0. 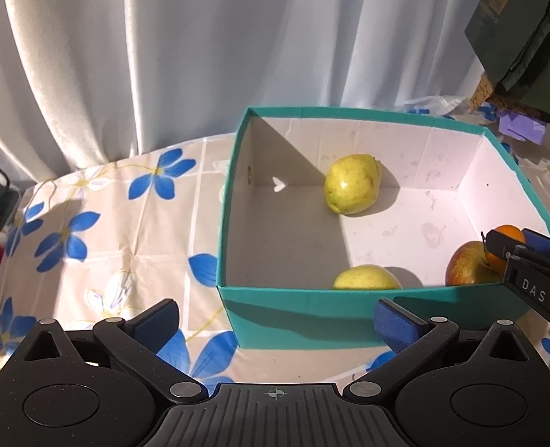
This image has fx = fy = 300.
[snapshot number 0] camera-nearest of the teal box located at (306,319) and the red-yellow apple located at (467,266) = the teal box
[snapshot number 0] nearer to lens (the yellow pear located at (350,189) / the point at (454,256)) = the point at (454,256)
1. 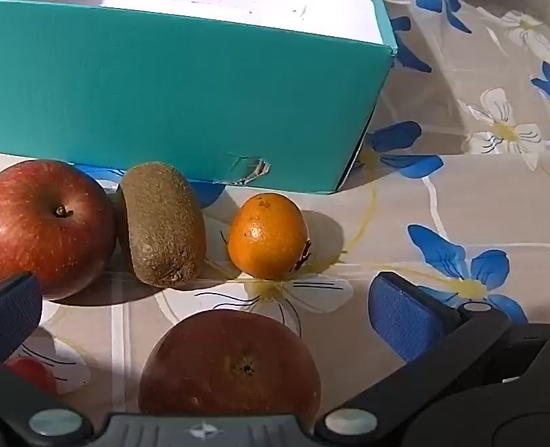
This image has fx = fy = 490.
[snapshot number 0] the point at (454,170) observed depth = 13.5 inches
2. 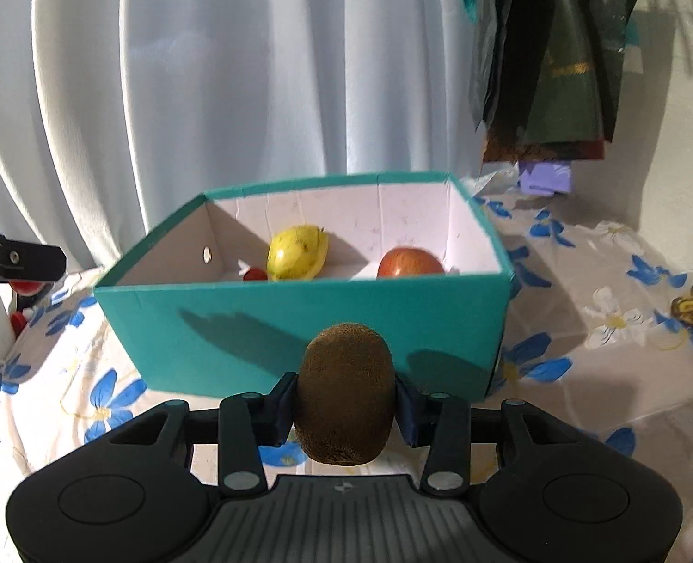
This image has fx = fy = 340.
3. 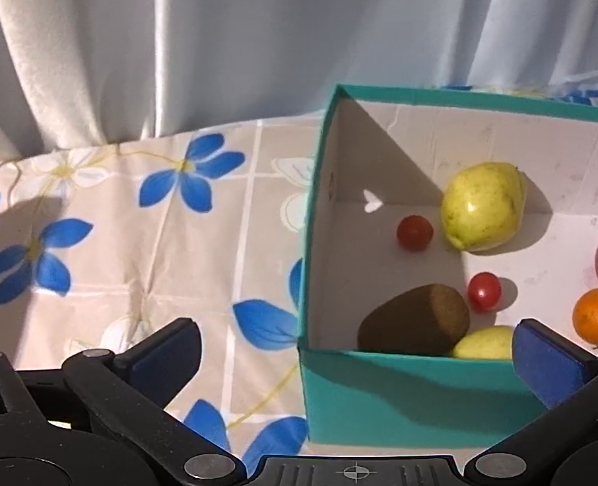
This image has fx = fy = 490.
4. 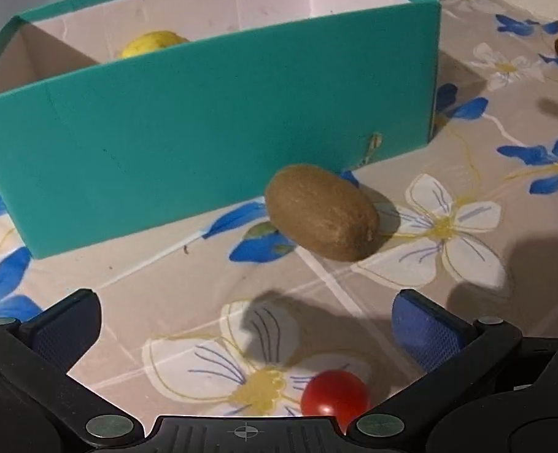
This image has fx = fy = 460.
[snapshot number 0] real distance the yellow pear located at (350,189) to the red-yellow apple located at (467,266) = 5.5 inches
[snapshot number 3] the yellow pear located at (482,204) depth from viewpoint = 12.6 inches
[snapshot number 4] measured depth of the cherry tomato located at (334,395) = 6.7 inches
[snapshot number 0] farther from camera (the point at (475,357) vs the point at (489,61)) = the point at (489,61)
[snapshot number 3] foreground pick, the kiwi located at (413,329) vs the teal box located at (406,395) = the teal box
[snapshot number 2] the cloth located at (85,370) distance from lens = 11.1 inches
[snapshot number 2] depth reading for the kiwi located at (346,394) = 4.2 inches
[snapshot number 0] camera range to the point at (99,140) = 14.8 inches
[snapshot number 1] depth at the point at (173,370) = 6.9 inches
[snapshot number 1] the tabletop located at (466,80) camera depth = 16.7 inches
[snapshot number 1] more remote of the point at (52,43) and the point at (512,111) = the point at (512,111)
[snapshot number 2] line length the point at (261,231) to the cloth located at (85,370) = 10.3 inches
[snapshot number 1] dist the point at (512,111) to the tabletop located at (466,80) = 2.0 inches
